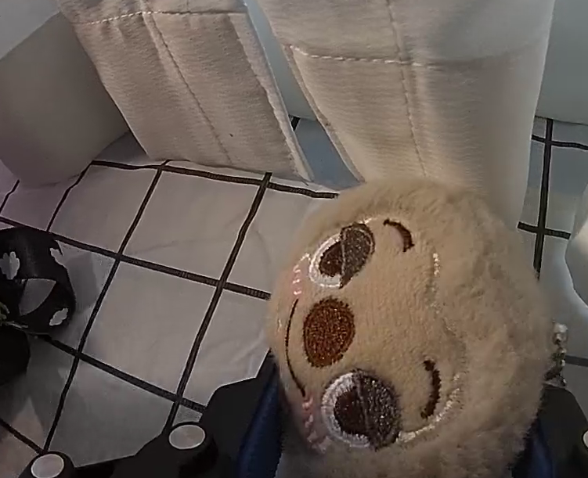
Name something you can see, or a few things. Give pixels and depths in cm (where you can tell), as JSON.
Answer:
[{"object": "round beige plush charm", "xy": [398, 344], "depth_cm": 8.6}, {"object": "small metal chain", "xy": [559, 352]}]

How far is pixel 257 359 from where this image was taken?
14.0cm

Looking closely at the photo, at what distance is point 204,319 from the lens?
151 mm

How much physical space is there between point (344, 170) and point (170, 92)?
63 mm

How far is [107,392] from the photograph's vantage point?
0.149 meters

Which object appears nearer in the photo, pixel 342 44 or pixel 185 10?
pixel 342 44

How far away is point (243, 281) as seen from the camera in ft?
0.505

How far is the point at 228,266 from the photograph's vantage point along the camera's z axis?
0.519ft

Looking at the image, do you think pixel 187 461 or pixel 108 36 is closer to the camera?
pixel 187 461

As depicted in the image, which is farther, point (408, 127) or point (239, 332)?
point (239, 332)

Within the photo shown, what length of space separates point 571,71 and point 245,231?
0.404 ft

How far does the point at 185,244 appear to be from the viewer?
168mm

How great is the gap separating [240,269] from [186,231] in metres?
0.028

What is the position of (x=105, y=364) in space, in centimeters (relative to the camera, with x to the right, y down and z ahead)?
(-6.7, 4.2, 15.4)

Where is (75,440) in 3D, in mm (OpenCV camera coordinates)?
(-78, 67, 144)

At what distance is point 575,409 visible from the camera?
0.079 m

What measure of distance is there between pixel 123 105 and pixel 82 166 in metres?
0.051

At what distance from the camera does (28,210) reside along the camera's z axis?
0.206 metres
